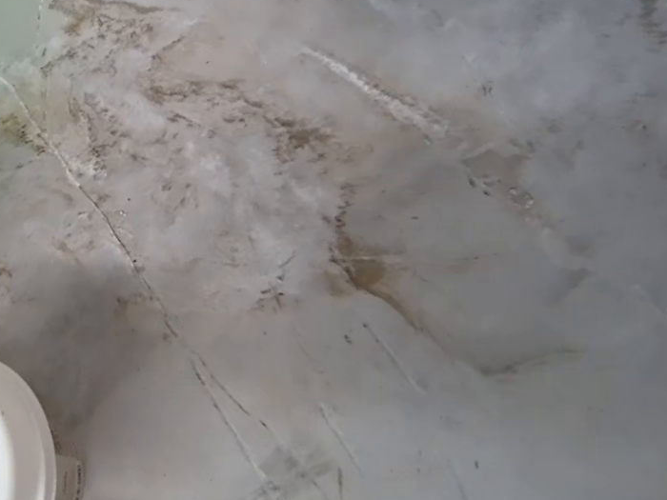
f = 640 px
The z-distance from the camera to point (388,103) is 28.8 centimetres.
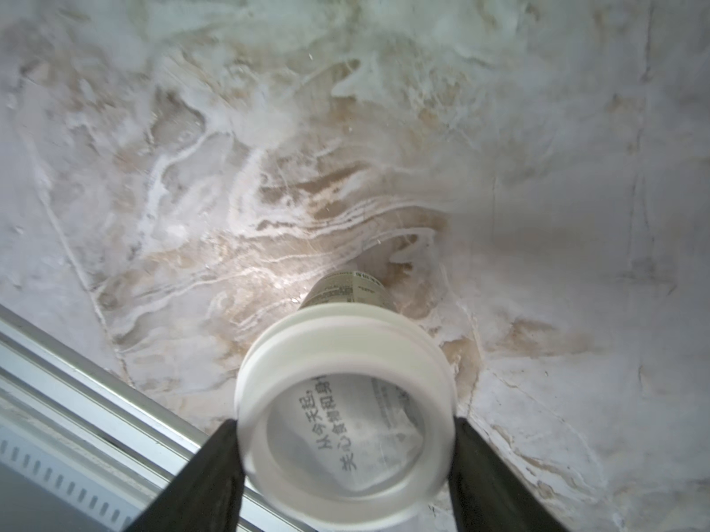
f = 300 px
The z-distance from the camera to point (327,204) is 17.8 centimetres.
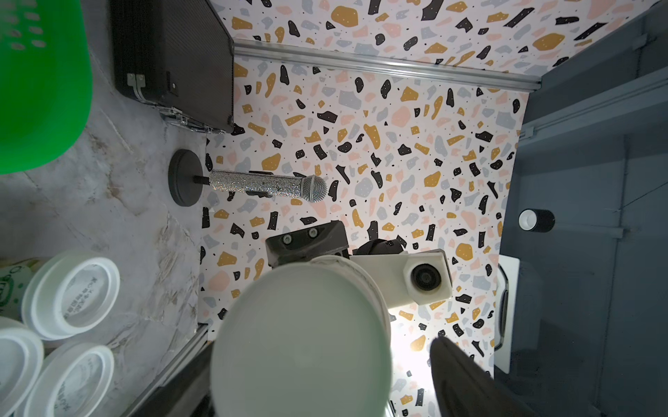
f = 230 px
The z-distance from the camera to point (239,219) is 68.5 centimetres.
